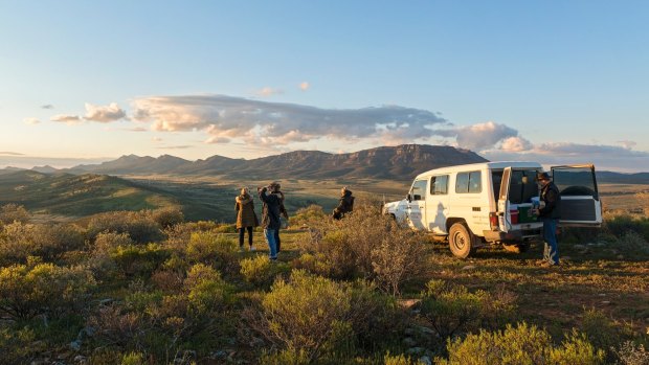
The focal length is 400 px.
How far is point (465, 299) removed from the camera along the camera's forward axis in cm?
516

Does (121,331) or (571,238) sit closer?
(121,331)

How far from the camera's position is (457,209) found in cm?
1060

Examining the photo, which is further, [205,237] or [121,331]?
[205,237]

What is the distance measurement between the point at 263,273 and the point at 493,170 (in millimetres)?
5942

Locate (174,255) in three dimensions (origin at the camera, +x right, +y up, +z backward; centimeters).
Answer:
(-346, -169, -930)

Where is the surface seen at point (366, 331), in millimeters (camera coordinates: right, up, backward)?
(518, -1817, -4930)

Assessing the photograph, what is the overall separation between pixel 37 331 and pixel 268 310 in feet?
10.6

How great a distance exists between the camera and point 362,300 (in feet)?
17.4

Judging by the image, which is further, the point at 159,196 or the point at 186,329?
the point at 159,196

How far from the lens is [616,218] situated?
13.9 m

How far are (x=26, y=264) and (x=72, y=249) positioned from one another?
8.29 ft

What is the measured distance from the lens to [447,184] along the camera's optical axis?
11.1 m

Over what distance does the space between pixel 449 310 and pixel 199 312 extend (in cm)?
337

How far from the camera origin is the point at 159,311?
5.54m

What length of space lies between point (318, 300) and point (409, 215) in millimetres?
8586

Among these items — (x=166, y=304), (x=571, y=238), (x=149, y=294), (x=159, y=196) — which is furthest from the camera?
(x=159, y=196)

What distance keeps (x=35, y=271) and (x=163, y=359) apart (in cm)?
357

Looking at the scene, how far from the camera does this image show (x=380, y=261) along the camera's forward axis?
727 centimetres

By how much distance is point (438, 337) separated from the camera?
5141 mm

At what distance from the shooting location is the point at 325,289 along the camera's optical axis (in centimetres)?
498

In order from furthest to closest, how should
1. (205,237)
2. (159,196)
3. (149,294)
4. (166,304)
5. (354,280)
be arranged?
(159,196)
(205,237)
(354,280)
(149,294)
(166,304)

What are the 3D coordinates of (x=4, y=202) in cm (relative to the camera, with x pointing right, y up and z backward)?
(-6243, -388, -7875)
